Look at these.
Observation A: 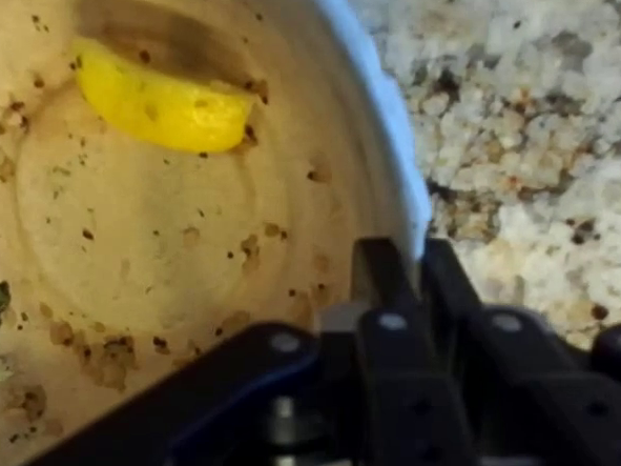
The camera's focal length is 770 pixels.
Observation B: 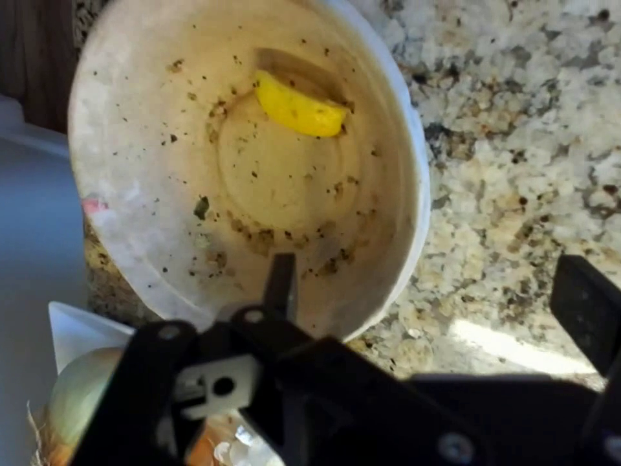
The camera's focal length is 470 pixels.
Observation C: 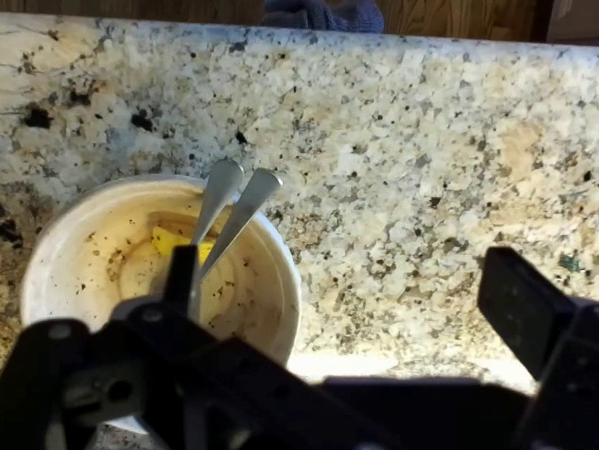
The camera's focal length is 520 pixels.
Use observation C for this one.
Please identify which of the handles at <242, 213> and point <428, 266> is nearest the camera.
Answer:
It's the handles at <242, 213>.
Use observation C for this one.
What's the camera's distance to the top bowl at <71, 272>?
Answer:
The depth is 38.5 centimetres.
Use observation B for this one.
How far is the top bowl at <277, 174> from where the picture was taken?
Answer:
About 29.5 centimetres from the camera.
